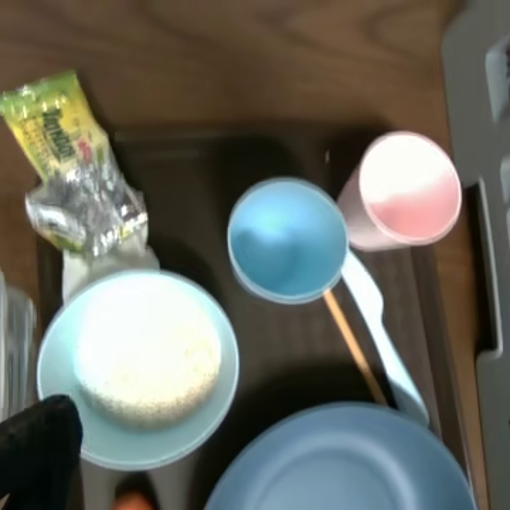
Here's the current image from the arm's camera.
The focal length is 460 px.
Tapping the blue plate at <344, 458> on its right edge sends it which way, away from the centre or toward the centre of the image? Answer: toward the centre
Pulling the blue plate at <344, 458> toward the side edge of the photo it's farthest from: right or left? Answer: left
